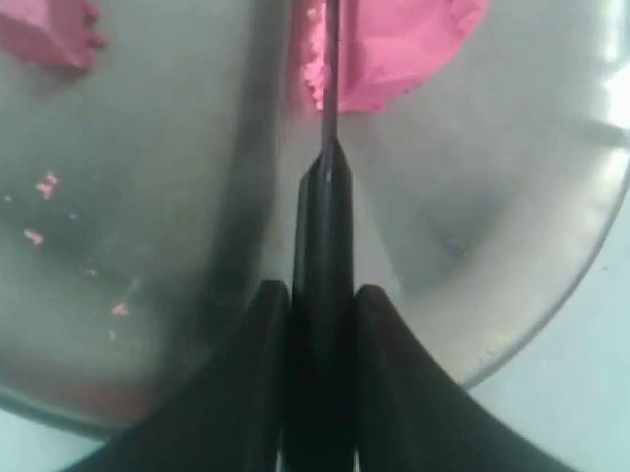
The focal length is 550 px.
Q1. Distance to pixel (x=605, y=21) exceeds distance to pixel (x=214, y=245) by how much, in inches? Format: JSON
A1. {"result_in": 2.1}

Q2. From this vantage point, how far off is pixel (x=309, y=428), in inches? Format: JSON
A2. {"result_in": 4.3}

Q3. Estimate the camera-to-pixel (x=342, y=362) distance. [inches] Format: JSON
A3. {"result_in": 4.4}

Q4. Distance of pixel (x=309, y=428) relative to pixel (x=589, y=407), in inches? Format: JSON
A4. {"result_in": 4.6}

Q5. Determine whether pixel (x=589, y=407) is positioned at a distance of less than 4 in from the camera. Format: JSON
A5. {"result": false}

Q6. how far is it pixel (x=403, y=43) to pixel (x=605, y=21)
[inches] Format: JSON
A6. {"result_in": 4.2}

